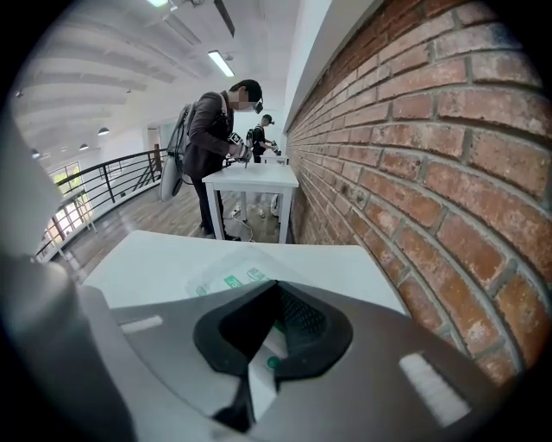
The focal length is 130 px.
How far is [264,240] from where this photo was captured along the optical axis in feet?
4.641

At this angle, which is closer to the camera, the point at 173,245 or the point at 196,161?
the point at 173,245

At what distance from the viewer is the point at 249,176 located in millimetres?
801

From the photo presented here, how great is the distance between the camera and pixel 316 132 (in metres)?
0.705

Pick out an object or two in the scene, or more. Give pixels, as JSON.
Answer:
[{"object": "pack", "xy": [227, 281]}]

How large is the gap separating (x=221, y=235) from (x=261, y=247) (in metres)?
0.802

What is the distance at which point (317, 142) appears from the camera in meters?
0.691

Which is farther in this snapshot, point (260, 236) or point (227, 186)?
point (260, 236)

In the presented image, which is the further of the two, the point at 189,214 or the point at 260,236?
the point at 189,214

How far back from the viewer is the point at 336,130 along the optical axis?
0.451 m

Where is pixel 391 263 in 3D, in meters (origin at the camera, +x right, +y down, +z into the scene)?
(0.218, 0.088, 0.200)

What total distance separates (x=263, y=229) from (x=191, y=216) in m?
1.173

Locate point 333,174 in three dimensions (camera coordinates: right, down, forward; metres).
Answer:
(0.222, -0.178, 0.495)

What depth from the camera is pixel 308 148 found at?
3.031ft

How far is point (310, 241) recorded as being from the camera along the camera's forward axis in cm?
77.7

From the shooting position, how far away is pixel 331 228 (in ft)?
1.612

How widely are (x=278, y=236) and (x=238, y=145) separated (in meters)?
1.034

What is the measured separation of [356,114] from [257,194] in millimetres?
2337
